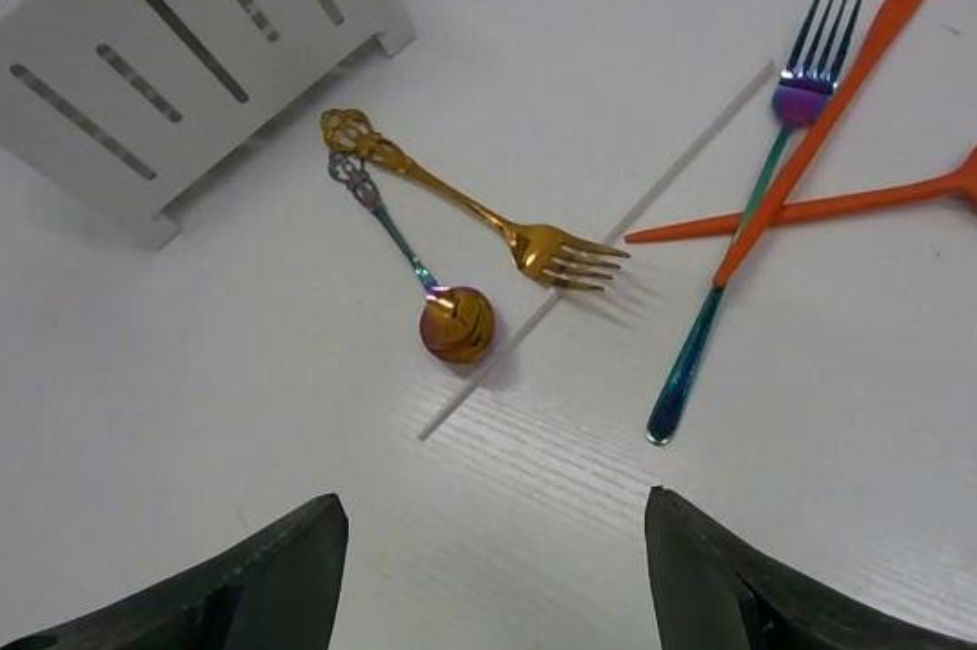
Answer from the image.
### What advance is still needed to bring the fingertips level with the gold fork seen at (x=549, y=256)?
The gold fork seen at (x=549, y=256): 18 centimeters.

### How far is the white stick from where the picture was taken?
The camera is 32 centimeters from the white stick.

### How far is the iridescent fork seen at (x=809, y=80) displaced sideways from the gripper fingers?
Probably 13 centimeters right.

